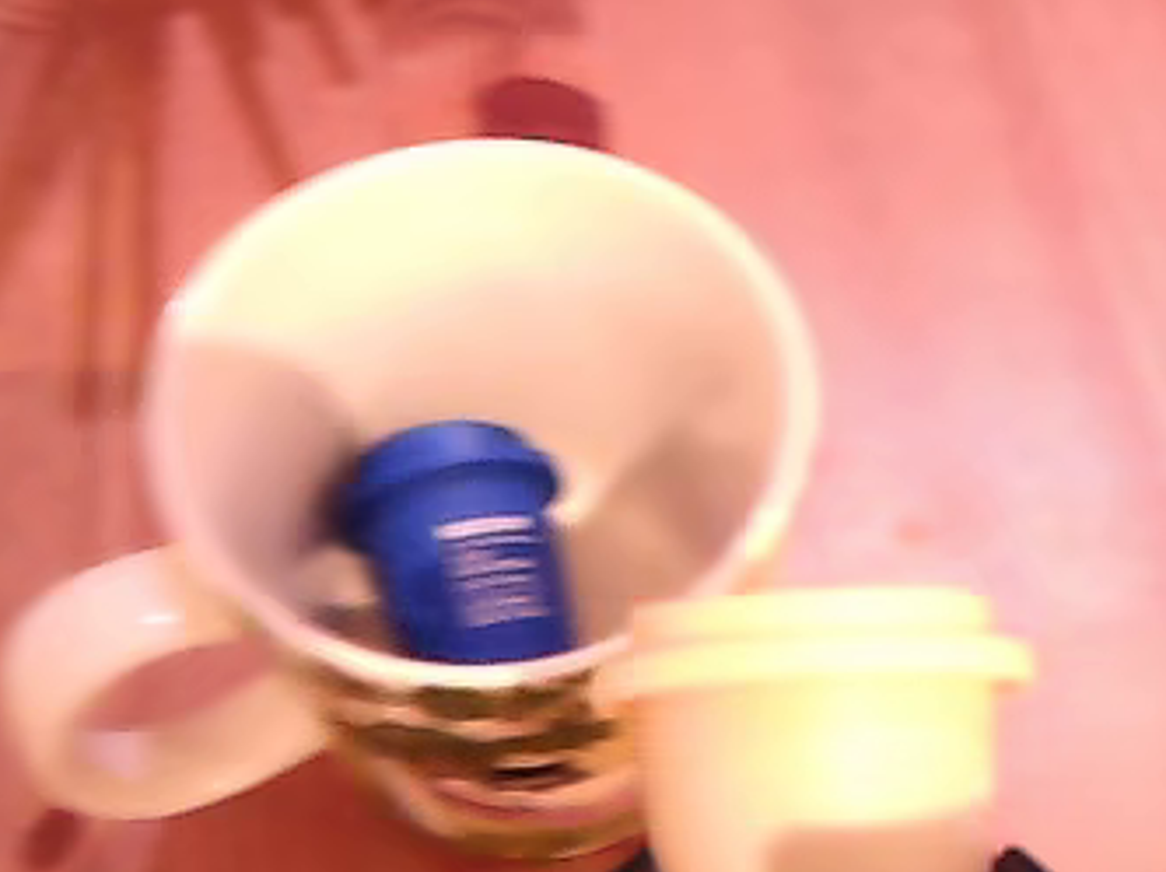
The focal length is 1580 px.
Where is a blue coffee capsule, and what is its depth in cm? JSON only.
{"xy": [456, 541], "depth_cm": 23.3}
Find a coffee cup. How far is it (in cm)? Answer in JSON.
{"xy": [295, 453], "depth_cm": 22.7}
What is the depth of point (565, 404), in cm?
25.1
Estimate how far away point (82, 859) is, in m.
0.246
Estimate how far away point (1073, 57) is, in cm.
34.5
